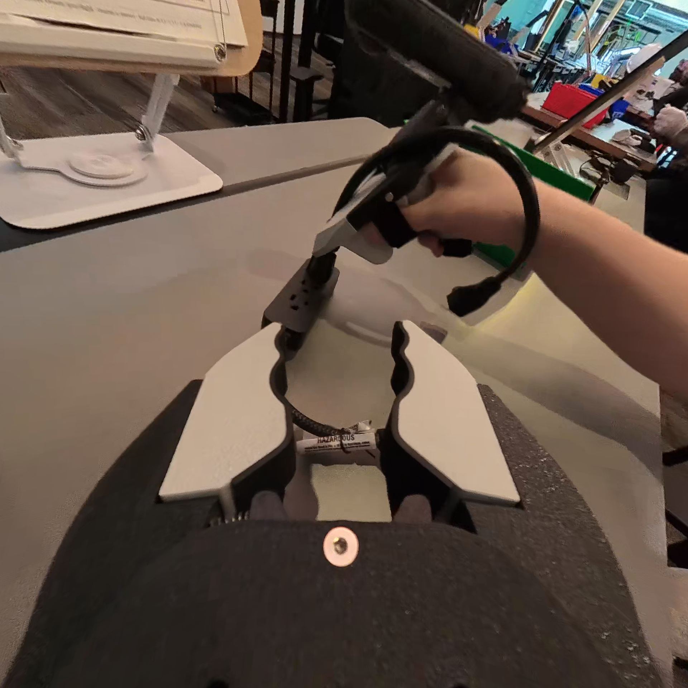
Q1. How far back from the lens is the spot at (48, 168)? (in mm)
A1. 313 millimeters

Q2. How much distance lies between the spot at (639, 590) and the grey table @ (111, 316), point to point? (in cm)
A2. 46.3 centimeters

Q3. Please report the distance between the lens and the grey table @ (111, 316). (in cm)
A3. 23.9 centimeters

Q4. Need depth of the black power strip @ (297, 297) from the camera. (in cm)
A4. 26.0 centimeters

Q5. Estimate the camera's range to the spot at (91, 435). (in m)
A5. 0.186 meters

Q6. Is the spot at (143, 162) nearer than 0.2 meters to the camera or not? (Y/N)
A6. N

